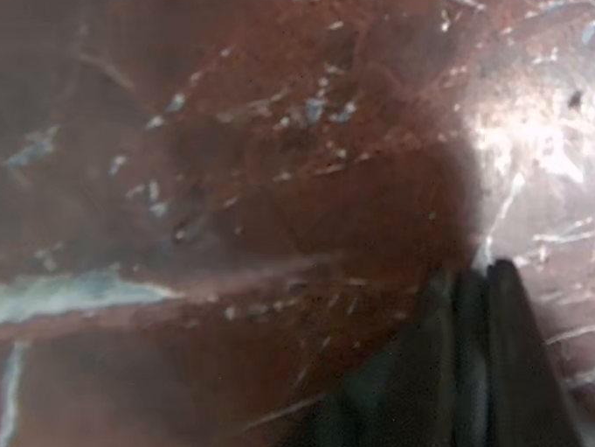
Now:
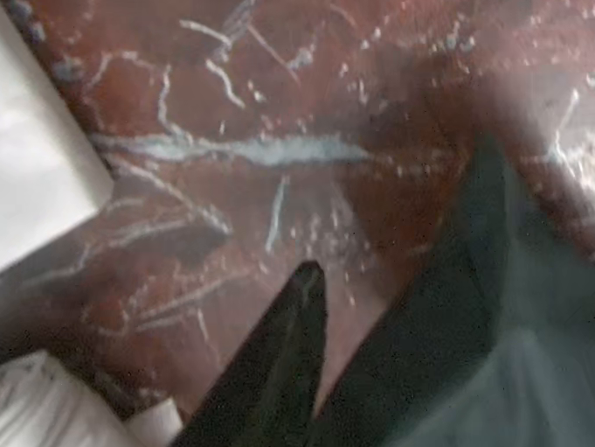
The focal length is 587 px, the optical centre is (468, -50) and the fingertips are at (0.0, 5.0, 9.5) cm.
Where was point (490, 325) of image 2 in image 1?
out of view
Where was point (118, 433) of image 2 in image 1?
out of view
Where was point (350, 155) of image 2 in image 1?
[141, 296]
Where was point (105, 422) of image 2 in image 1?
out of view
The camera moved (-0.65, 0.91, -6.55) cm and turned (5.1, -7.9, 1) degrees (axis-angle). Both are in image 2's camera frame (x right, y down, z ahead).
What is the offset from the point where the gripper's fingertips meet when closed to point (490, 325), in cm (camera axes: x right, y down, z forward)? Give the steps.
Same point in image 1: out of view, so can't triangulate
Estimated depth ~ 12.8 cm
Right of the camera ~ 0.5 cm
Down from the camera ~ 7.6 cm
From the fingertips = (right, down, depth) - fingertips = (0.5, 7.6, 12.8) - (0.0, 5.0, 9.5) = (0.5, 2.6, 3.3) cm
If I closed now, would that point be between the fingertips? no
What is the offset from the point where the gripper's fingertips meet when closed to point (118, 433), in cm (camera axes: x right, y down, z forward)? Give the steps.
Same point in image 1: out of view, so can't triangulate
Estimated depth ~ 15.6 cm
Right of the camera ~ -9.3 cm
Down from the camera ~ 12.0 cm
From the fingertips = (right, down, depth) - fingertips = (-9.3, 12.0, 15.6) - (0.0, 5.0, 9.5) = (-9.3, 7.0, 6.1) cm
If I closed now, would that point be between the fingertips? no
